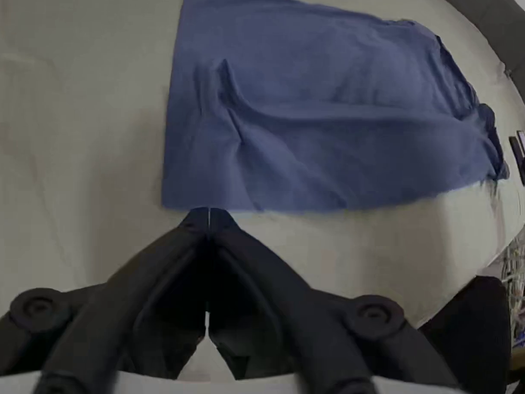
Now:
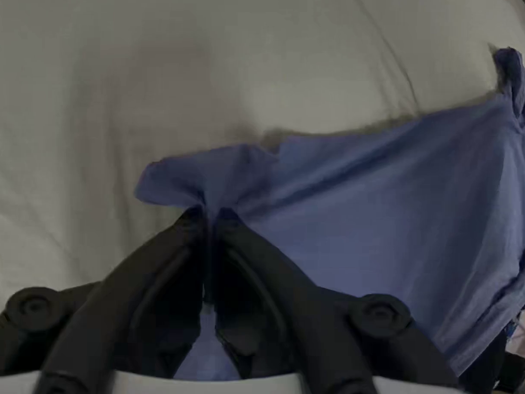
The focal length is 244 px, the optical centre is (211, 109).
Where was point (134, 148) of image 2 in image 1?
[176, 61]
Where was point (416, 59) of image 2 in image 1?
[326, 43]
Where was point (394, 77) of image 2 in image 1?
[308, 48]
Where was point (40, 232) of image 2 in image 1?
[116, 97]
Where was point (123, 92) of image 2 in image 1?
[171, 43]
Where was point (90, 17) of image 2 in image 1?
[152, 15]
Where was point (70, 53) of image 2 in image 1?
[142, 27]
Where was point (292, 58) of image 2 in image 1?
[249, 37]
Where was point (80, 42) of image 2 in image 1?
[147, 24]
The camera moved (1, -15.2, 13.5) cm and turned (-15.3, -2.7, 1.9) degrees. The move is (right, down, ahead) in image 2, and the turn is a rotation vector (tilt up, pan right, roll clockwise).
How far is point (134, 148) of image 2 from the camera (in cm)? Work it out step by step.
Same point in image 1: (176, 61)
Lens distortion: small
Corrected for the turn = (176, 61) rotated by (15.3, 2.7, -1.9) degrees = (182, -11)
Shift in y = -11 - 148 = -159 px
Pixels from centre = -11 - 109 = -120 px
Depth = (focal length * move down - pixels from centre * move ahead) / shift = (244 * (-15.2) - (-120) * 13.5) / (-159) = (-3708.8 - (-1620)) / (-159) = -2088.8 / (-159) = 13.1 cm
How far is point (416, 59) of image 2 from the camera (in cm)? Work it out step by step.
Same point in image 1: (326, 43)
Lens distortion: too large to triangulate
Depth by eye: about 16.3 cm
